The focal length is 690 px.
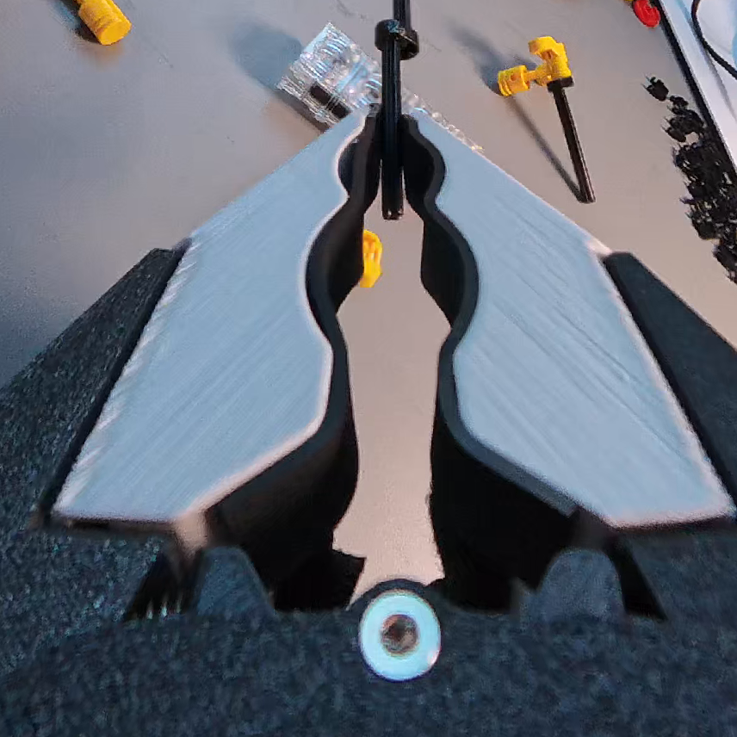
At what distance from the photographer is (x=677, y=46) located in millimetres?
312

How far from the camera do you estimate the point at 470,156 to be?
0.367ft

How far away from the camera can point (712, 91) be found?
0.307 meters

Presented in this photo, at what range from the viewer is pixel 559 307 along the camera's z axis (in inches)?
3.43

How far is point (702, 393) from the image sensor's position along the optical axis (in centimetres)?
7.8

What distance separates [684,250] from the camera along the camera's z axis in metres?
0.272

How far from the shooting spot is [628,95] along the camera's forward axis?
28.1cm
